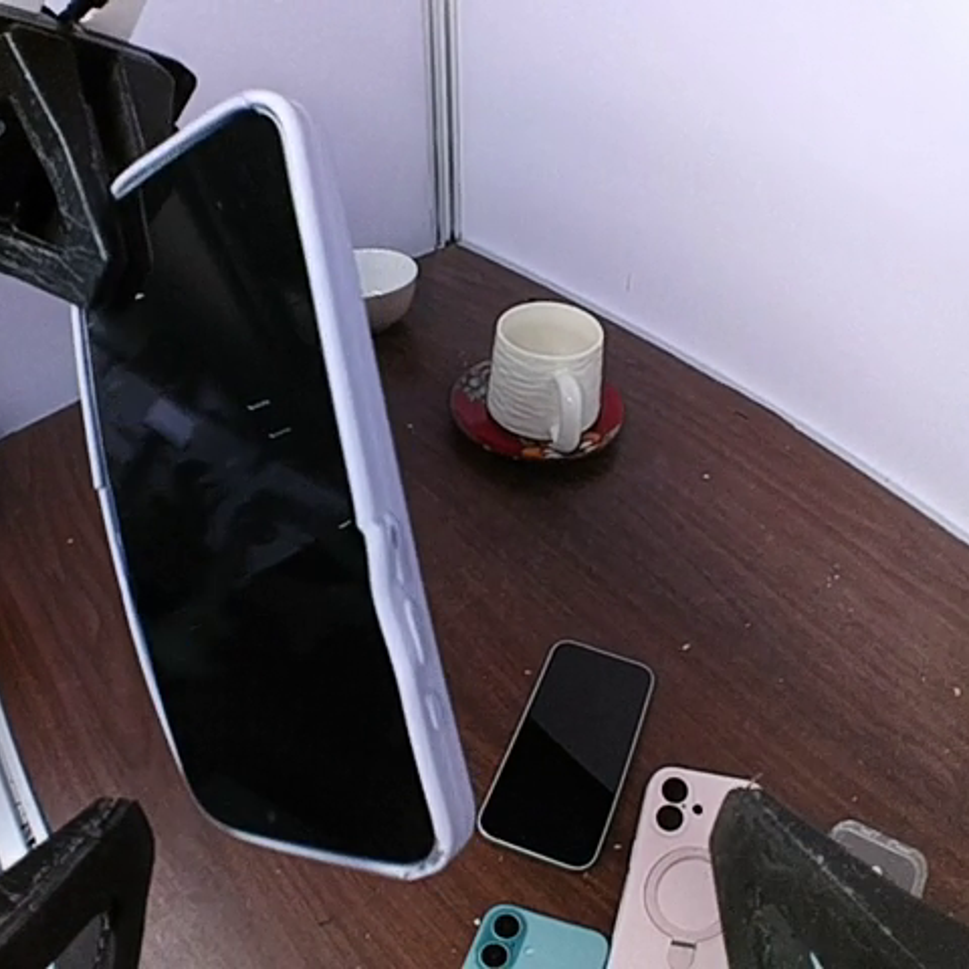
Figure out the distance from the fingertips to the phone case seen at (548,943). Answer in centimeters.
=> Around 28.8 centimeters, I'd say.
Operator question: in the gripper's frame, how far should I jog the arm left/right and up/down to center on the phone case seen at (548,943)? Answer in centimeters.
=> It's 6.5 centimeters to the right and 25.6 centimeters down in the gripper's frame.
